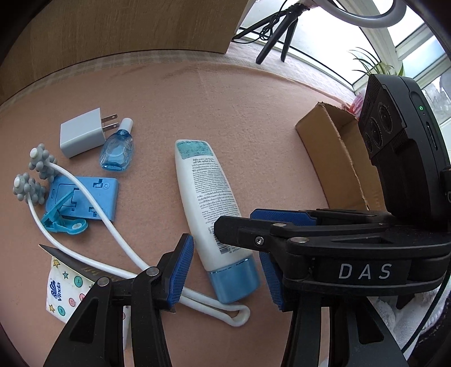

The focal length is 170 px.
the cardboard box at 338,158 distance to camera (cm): 19.2
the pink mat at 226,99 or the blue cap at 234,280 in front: blue cap
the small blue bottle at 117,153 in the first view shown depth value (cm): 12.8
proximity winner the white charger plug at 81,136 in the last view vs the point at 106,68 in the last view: white charger plug at 81,136 in the last view
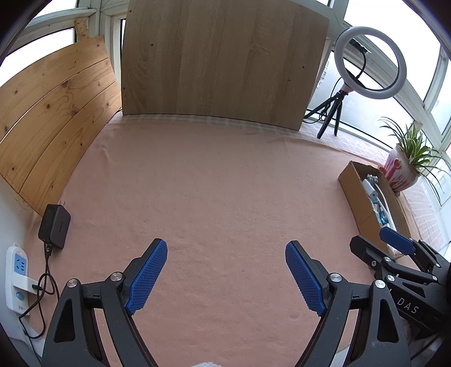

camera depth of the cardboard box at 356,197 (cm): 32.2
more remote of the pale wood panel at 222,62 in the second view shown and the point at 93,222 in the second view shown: pale wood panel at 222,62 in the second view shown
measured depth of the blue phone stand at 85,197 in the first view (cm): 10.9
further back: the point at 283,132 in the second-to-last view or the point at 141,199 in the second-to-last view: point at 283,132 in the second-to-last view
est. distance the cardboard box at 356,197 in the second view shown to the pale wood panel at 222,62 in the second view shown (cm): 46.7
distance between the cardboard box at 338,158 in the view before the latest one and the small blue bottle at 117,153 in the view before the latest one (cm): 25.3
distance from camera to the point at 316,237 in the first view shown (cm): 5.8
